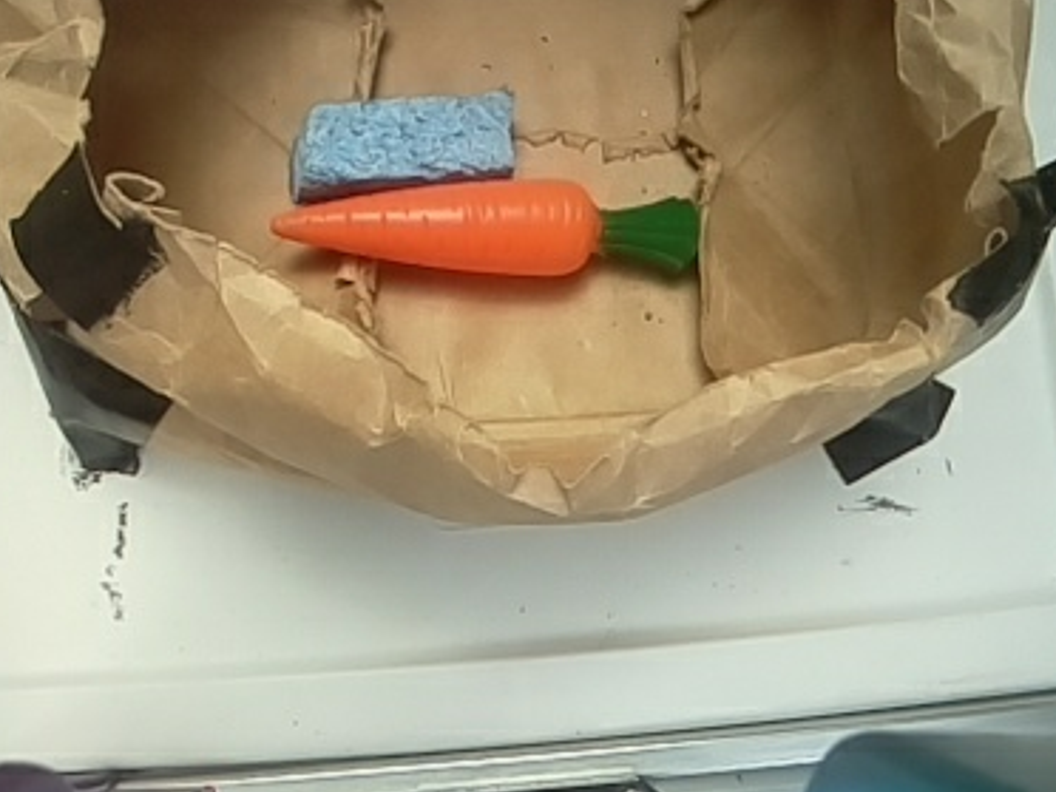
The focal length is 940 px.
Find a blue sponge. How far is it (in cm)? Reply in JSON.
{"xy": [401, 137], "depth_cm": 27.3}
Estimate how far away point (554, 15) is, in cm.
30.2
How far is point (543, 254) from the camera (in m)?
0.276
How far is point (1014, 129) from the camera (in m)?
0.185
